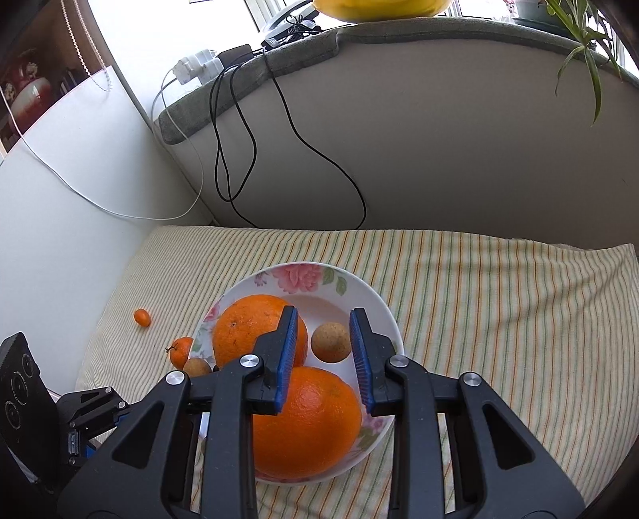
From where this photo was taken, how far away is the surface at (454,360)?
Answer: approx. 148 mm
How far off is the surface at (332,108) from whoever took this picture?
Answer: approx. 286 mm
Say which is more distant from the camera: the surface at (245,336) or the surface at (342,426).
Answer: the surface at (245,336)
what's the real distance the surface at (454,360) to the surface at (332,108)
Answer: approx. 314 mm
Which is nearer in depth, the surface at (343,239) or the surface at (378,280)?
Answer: the surface at (378,280)
